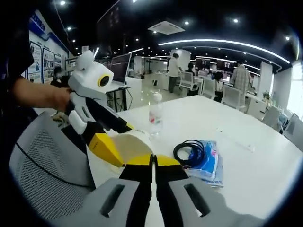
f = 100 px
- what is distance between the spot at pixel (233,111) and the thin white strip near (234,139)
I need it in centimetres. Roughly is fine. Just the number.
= 49
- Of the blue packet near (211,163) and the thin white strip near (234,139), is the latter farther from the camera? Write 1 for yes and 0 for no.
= 1
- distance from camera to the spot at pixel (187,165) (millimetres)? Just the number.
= 257
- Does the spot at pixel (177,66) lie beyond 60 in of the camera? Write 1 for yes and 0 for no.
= 1
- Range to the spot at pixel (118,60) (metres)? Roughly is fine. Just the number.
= 0.73
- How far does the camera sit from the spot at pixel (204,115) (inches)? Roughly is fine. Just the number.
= 25
